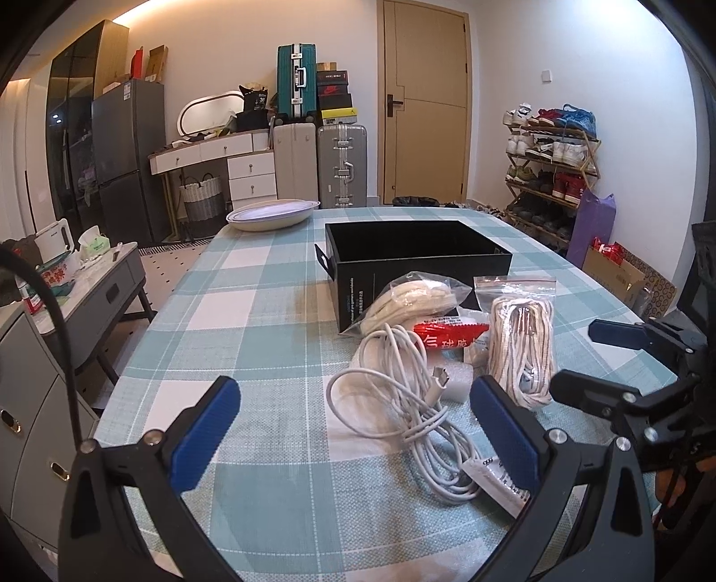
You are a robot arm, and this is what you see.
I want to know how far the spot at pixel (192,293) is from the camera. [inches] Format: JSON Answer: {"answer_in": 12.6}
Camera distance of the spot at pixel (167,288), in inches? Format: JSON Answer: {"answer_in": 48.7}
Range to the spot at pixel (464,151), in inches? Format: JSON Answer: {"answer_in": 90.0}
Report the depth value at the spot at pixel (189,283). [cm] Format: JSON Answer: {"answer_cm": 34.5}
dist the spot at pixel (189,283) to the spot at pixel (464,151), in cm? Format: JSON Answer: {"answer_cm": 273.9}
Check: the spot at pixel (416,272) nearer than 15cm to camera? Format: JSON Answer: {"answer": false}
